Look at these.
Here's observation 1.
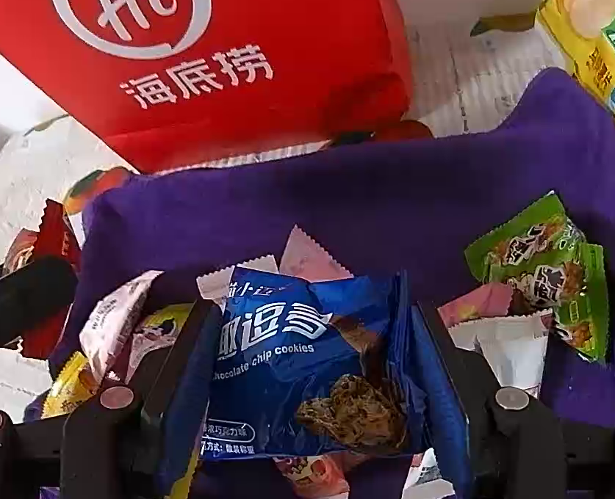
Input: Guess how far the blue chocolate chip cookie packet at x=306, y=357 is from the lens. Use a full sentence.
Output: The blue chocolate chip cookie packet at x=306, y=357 is at a depth of 10.2 centimetres.
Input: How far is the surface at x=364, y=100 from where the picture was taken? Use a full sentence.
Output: The camera sees the surface at x=364, y=100 at a depth of 25.4 centimetres.
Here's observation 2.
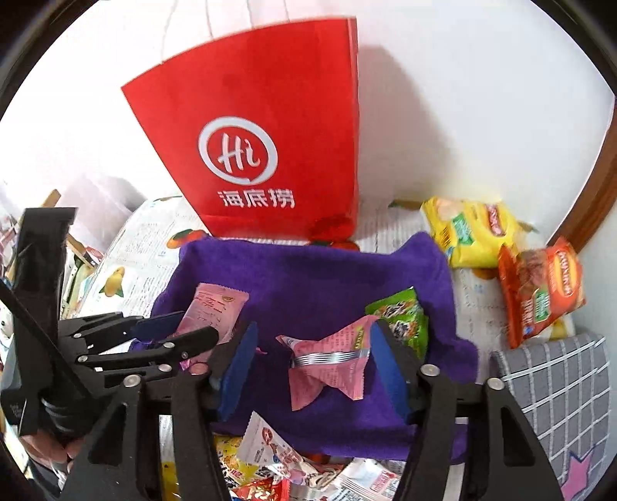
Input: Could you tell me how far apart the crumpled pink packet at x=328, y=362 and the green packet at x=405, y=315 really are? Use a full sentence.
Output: The estimated distance from the green packet at x=405, y=315 to the crumpled pink packet at x=328, y=362 is 8.3 centimetres.
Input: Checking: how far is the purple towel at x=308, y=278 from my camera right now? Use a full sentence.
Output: The camera depth at the purple towel at x=308, y=278 is 28.0 centimetres.
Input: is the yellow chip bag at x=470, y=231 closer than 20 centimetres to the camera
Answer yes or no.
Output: no
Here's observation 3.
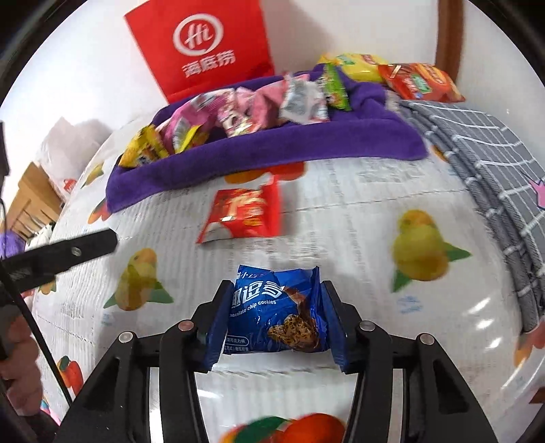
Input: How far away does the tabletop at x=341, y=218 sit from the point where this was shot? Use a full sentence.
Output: The camera is separated from the tabletop at x=341, y=218 by 16.0 centimetres.
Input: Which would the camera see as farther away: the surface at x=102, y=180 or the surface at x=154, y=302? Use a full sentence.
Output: Of the surface at x=102, y=180 and the surface at x=154, y=302, the one with the larger depth is the surface at x=102, y=180.
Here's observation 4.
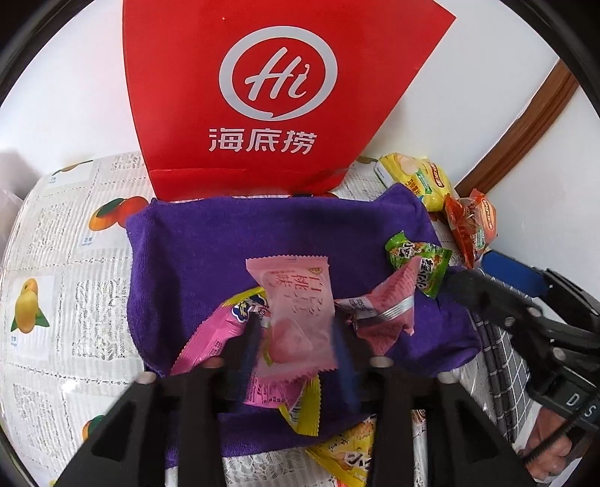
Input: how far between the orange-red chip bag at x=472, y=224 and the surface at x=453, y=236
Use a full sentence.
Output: The direct distance between the orange-red chip bag at x=472, y=224 and the surface at x=453, y=236 works out to 5.3 centimetres.
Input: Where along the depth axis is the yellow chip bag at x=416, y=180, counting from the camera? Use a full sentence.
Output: The distance between the camera and the yellow chip bag at x=416, y=180 comes out to 29.5 centimetres.
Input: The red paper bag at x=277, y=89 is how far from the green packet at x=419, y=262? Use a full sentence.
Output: Going straight from the green packet at x=419, y=262 to the red paper bag at x=277, y=89 covers 20.0 centimetres.
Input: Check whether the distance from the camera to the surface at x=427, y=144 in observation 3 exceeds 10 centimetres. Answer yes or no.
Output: yes
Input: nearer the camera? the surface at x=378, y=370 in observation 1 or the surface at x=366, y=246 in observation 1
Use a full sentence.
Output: Of the surface at x=378, y=370 in observation 1 and the surface at x=366, y=246 in observation 1, the camera is closer to the surface at x=378, y=370 in observation 1.
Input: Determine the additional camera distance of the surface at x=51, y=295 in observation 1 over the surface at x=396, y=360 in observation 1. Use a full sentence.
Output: Taking the surface at x=396, y=360 in observation 1 as the reference, the surface at x=51, y=295 in observation 1 is farther away by 2.5 centimetres.
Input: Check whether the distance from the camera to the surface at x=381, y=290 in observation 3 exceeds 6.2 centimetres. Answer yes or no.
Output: yes
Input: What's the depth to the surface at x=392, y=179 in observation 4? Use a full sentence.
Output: In camera coordinates, the surface at x=392, y=179 in observation 4 has a depth of 32.4 centimetres.
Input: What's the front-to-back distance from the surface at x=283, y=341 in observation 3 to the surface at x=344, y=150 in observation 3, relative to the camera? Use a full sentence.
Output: Taking the surface at x=283, y=341 in observation 3 as the reference, the surface at x=344, y=150 in observation 3 is farther away by 9.7 centimetres.
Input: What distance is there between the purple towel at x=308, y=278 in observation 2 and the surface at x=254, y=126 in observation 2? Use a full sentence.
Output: The segment joining the purple towel at x=308, y=278 in observation 2 and the surface at x=254, y=126 in observation 2 has a length of 17.7 centimetres.
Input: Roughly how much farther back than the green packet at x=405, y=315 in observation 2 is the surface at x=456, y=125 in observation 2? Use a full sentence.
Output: Subtracting the depth of the green packet at x=405, y=315 in observation 2 from that of the surface at x=456, y=125 in observation 2 gives 3.5 centimetres.
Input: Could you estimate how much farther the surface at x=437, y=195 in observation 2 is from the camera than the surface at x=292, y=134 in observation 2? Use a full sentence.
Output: Along the optical axis, the surface at x=437, y=195 in observation 2 lies beyond the surface at x=292, y=134 in observation 2 by 16.1 centimetres.
